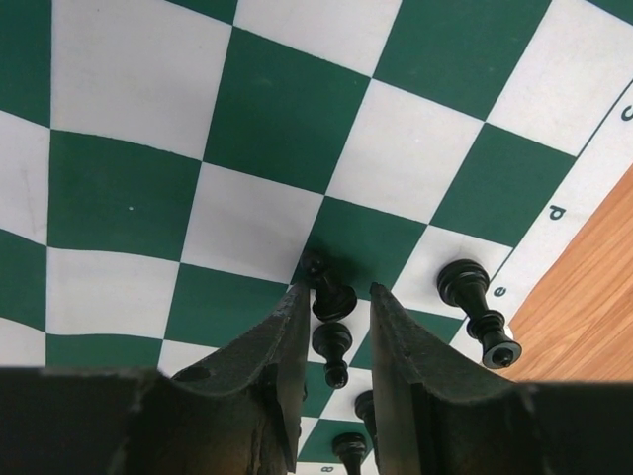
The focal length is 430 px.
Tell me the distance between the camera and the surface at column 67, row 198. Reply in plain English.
12.6 cm or so.
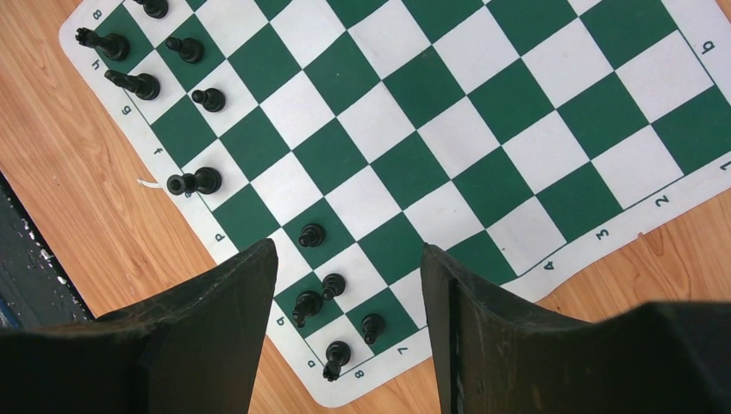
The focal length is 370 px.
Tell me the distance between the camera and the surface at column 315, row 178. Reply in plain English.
24.6 cm or so.
